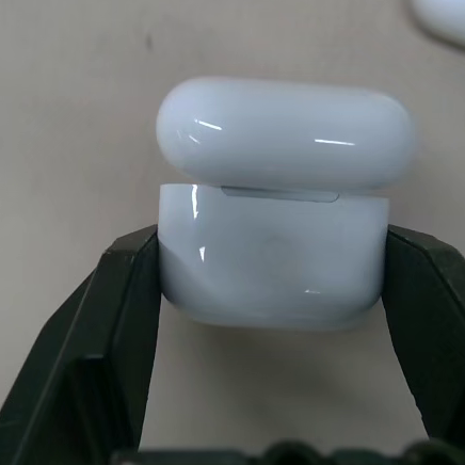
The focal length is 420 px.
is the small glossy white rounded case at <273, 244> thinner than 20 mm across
nope
